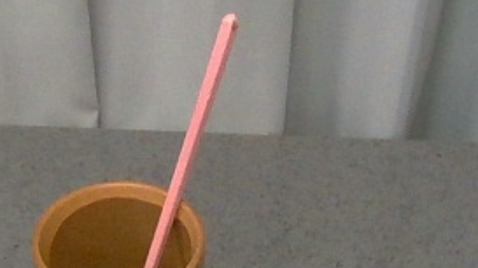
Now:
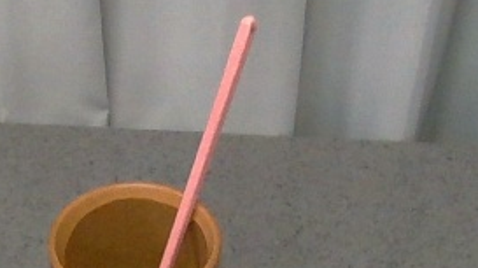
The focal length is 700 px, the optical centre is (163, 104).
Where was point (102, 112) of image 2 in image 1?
[92, 113]
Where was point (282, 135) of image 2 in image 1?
[272, 134]
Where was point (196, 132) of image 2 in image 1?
[184, 131]
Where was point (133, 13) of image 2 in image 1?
[122, 13]
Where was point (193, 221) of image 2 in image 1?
[177, 219]
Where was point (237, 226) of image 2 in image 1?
[226, 225]
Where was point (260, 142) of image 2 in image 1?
[249, 142]
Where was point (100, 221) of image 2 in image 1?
[85, 221]
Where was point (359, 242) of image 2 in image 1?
[348, 240]
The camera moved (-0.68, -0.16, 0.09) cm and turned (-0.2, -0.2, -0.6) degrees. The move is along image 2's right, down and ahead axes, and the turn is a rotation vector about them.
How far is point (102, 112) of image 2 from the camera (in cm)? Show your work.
Same point in image 1: (92, 113)
Lens distortion: small
With the camera's turn undone = (92, 113) rotated by (0.2, 0.2, 0.6) degrees = (94, 110)
Parallax in x = 94 - 102 = -8 px, too small to triangulate
Depth ≈ 64.4 cm
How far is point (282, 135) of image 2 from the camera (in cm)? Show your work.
Same point in image 1: (272, 134)
Lens distortion: small
With the camera's turn undone = (272, 134) rotated by (0.2, 0.2, 0.6) degrees = (274, 133)
Parallax in x = 274 - 282 = -8 px, too small to triangulate
Depth ≈ 63.8 cm
